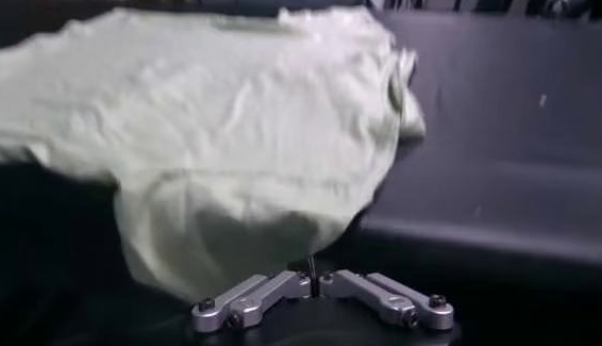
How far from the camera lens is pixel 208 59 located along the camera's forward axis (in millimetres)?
476

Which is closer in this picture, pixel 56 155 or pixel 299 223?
pixel 299 223

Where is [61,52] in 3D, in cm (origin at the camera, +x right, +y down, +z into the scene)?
(-34.5, -17.3, 49.7)

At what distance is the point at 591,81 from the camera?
1.434 ft

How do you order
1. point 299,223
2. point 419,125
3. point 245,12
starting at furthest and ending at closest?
point 245,12
point 419,125
point 299,223

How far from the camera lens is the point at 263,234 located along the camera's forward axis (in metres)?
0.244

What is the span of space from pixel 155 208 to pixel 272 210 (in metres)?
0.088

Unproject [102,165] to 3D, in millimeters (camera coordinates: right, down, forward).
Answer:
(-162, -6, 282)

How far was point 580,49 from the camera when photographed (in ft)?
1.708

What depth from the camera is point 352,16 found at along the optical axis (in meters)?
0.640

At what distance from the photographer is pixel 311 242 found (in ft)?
0.792

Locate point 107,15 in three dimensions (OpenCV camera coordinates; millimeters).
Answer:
(-367, -299, 660)

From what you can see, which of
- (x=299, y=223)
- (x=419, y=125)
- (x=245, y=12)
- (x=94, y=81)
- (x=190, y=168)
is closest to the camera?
(x=299, y=223)

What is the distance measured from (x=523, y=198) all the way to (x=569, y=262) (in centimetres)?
5.7

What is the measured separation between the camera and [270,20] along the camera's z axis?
0.627 metres

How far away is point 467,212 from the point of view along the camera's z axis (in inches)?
10.28

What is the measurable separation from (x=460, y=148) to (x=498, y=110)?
0.319 ft

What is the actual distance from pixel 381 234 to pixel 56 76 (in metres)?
0.438

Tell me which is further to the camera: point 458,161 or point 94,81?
point 94,81

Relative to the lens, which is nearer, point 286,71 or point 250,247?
point 250,247

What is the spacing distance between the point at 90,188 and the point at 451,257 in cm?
29.0

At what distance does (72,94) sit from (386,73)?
36.2cm

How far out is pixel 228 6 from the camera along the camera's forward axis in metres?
0.715
